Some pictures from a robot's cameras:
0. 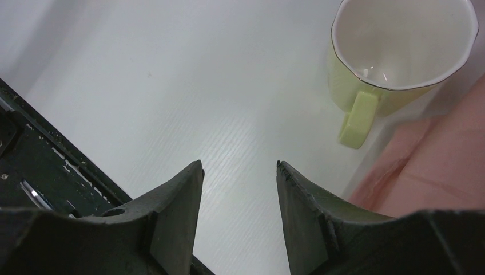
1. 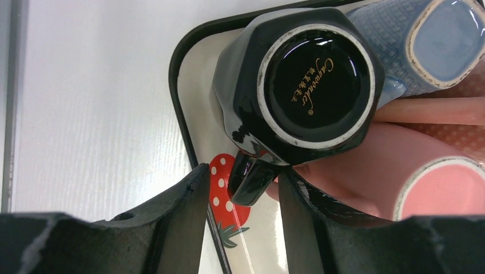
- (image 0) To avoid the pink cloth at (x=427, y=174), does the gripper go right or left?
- Left
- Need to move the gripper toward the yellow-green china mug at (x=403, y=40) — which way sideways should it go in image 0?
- Right
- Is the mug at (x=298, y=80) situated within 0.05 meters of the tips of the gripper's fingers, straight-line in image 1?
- No
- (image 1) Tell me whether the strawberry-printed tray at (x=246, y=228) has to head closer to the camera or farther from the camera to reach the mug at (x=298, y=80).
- Closer
